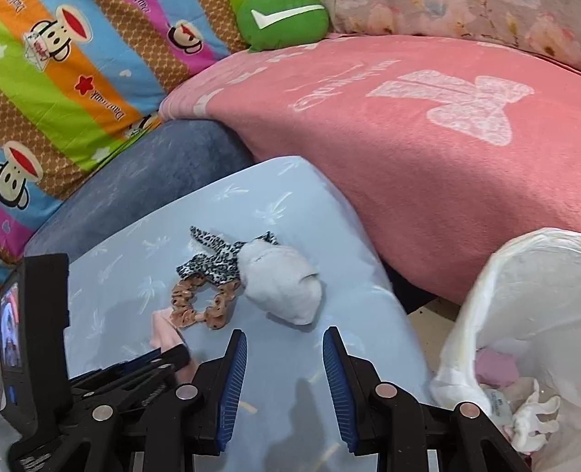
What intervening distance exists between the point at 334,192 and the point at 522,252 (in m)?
0.224

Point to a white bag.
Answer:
[557, 255]

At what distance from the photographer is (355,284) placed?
0.736 ft

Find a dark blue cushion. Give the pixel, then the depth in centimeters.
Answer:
[172,168], 62.4 centimeters

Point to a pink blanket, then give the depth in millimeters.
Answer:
(442, 155), 262 millimeters

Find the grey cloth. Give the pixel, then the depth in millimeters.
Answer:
(282,283), 192 millimeters

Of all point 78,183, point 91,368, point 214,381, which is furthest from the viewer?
point 78,183

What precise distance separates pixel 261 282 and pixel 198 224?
7.40 inches

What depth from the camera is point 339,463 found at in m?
0.130

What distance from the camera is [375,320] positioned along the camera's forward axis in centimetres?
19.8

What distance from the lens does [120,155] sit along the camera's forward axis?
82.4cm

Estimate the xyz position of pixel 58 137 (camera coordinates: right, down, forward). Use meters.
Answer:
(-0.717, -0.341, 0.630)

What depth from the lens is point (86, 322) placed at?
0.292 metres

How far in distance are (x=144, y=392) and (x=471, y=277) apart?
352mm

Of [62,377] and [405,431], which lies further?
[62,377]

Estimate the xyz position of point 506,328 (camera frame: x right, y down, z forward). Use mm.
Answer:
(264, 101, 257)

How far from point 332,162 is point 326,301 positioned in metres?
0.250

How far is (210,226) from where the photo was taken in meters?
0.335

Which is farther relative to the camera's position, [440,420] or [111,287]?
[111,287]

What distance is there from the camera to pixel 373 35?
0.839 metres

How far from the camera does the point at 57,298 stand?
0.099 meters

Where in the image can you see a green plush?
[282, 17]
